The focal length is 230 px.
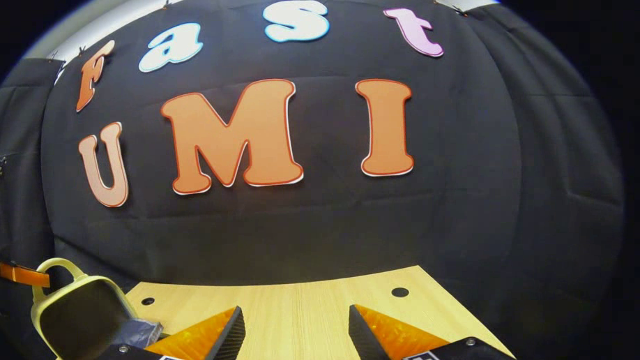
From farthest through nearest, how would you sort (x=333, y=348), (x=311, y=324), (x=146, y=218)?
(x=146, y=218)
(x=311, y=324)
(x=333, y=348)

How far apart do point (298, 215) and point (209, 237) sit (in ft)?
0.897

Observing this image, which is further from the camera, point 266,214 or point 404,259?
point 404,259

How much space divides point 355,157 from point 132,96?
0.669 m

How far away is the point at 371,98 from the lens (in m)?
0.551

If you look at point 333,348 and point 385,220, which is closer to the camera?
point 333,348

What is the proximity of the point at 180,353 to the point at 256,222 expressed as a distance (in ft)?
1.758

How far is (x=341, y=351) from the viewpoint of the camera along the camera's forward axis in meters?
0.341

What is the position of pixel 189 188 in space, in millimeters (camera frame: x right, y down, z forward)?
(-344, 17, 526)

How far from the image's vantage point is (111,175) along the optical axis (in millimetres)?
457

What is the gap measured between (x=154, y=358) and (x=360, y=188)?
0.591m

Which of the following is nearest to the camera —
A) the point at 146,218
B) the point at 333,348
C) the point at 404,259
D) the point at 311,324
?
the point at 333,348

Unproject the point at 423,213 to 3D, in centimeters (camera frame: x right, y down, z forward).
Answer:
(33.3, 10.9, 65.5)

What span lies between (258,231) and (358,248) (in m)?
0.309

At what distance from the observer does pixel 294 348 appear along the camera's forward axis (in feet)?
1.165

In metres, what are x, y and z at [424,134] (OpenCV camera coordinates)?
(0.308, -0.160, 0.596)

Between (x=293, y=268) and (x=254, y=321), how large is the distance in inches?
9.00

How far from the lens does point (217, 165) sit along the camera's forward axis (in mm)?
525

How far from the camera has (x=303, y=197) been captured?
58.5 cm

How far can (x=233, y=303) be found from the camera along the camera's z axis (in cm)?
52.9

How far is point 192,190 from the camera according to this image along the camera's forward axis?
528 mm

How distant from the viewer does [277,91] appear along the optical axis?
1.673ft

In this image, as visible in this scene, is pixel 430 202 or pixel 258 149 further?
pixel 430 202
